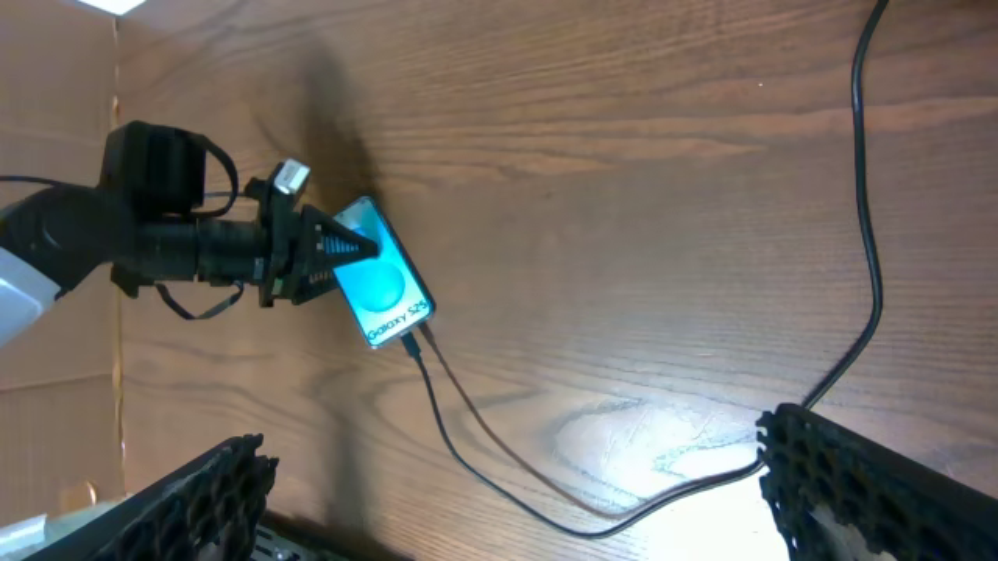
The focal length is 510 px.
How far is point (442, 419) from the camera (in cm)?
48.6
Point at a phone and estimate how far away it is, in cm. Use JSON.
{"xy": [382, 287], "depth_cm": 49.4}
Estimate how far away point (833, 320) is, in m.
0.318
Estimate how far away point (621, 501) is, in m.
0.394
